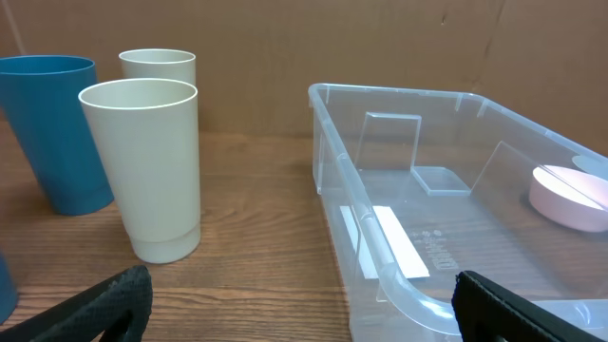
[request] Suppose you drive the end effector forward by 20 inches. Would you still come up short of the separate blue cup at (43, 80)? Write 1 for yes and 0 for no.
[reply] 0
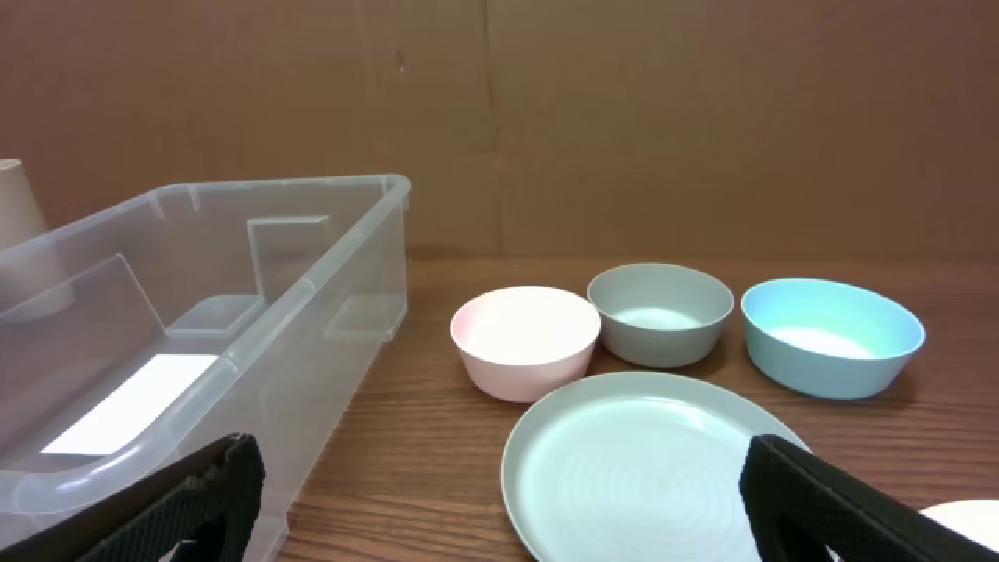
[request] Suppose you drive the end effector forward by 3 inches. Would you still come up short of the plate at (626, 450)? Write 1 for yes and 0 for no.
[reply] 1
